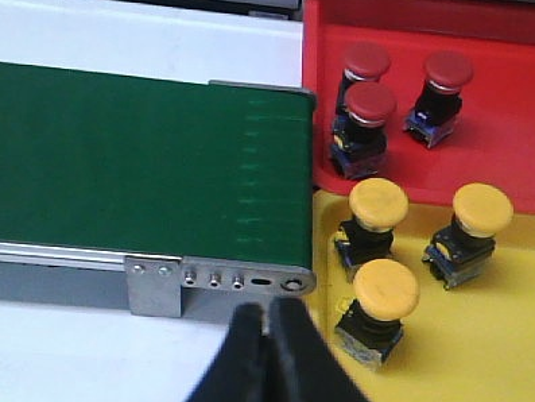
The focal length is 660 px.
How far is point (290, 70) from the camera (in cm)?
60.5
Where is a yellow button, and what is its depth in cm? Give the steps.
Pixel: (384, 282)
Edge pixels: (355, 290), (418, 290)
Size in pixels = 418 − 355 = 63 px
Actual size ≈ 3.6 cm
Depth = focal length × actual size ÷ size in pixels = 660 × 3.6 ÷ 63 = 37.7 cm
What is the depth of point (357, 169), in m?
0.51
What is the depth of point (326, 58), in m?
0.61
